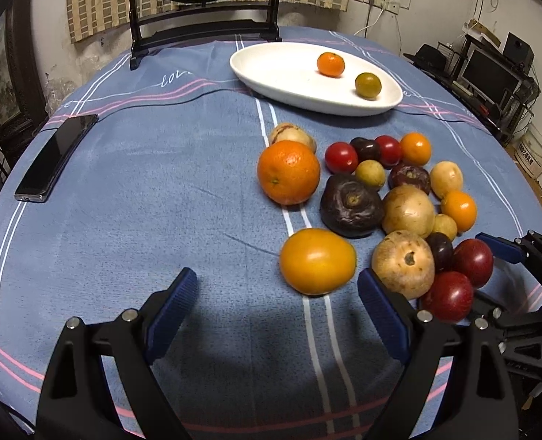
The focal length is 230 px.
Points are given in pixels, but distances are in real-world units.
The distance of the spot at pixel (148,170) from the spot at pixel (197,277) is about 110 mm.
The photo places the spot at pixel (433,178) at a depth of 175 mm.
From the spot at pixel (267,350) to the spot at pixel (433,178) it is 206 mm.
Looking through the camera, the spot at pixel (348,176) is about 153 mm away.
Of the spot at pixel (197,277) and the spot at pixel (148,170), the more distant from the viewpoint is the spot at pixel (148,170).
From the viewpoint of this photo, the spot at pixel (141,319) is 70 mm away.
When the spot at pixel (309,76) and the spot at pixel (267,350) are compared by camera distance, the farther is the spot at pixel (309,76).
